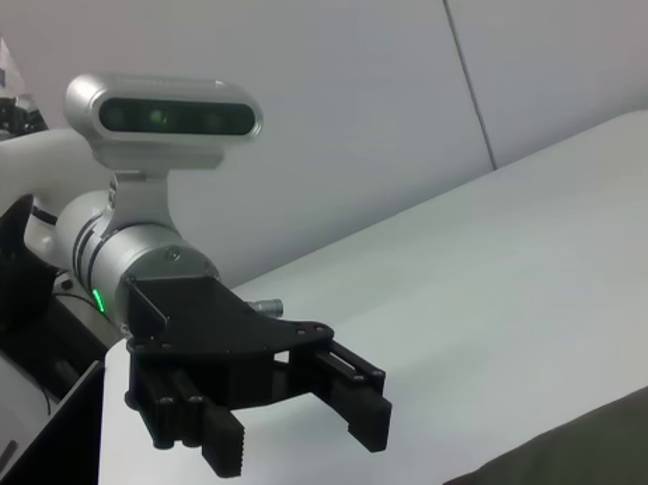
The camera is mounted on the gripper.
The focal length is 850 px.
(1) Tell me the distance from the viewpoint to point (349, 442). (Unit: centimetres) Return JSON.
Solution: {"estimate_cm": 52}
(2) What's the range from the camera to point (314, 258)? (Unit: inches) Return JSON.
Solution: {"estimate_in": 34}
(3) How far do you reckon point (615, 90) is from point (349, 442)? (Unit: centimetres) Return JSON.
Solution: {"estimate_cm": 57}
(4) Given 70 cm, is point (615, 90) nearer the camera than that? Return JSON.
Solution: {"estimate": false}
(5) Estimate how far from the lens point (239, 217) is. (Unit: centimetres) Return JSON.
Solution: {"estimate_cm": 88}
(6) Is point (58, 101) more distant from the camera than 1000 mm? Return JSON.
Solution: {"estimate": false}
